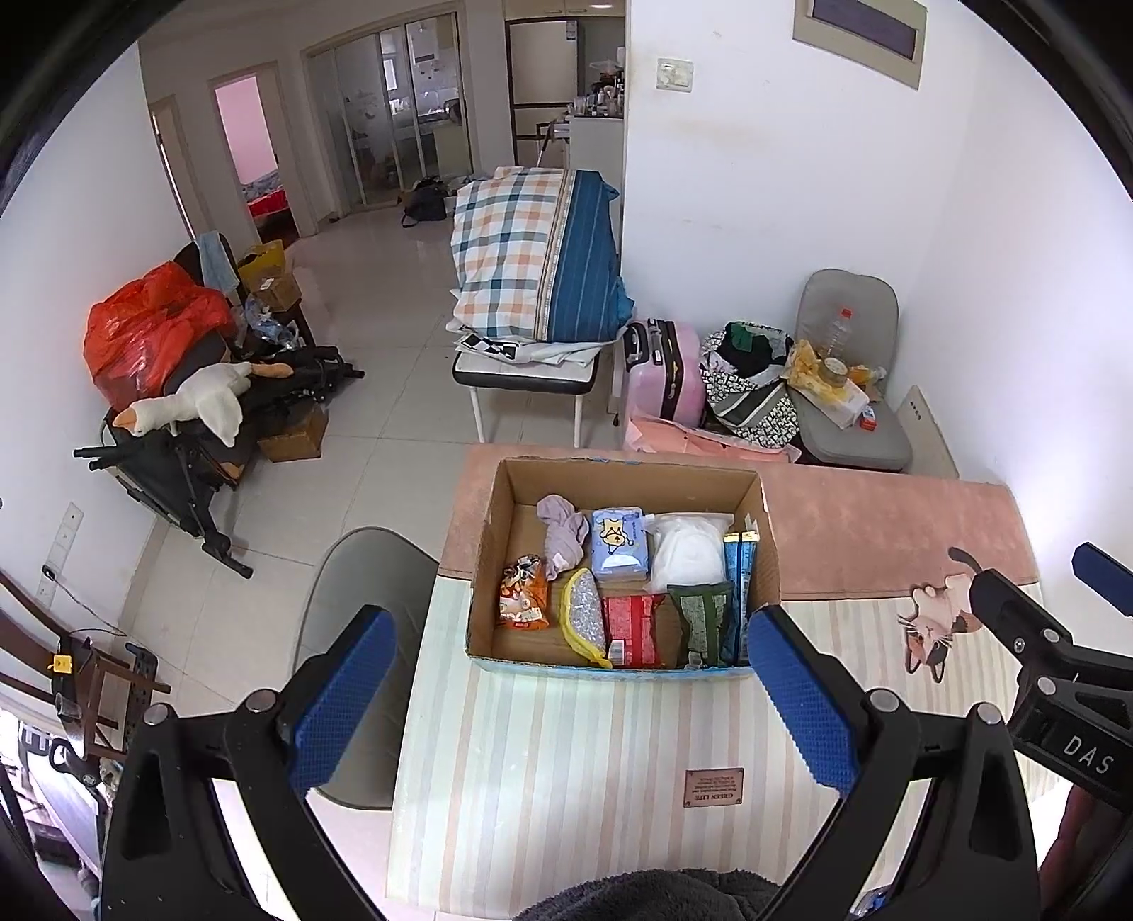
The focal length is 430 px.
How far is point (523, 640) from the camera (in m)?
0.513
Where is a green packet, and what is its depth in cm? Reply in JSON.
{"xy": [702, 617], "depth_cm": 46.8}
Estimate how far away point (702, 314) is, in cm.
126.9
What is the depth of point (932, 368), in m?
0.919
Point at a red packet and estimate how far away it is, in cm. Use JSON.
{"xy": [631, 628], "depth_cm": 49.0}
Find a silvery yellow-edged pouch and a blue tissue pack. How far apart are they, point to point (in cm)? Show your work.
Silvery yellow-edged pouch: at (585, 617), depth ~ 49.4 cm
Blue tissue pack: at (620, 543), depth ~ 56.1 cm
Gap across the image ~ 9.4 cm
Depth gap = 56.1 - 49.4 = 6.7 cm
Total distance = sqrt(gap across the image**2 + depth gap**2) = sqrt(9.4**2 + 6.7**2) = 11.5 cm
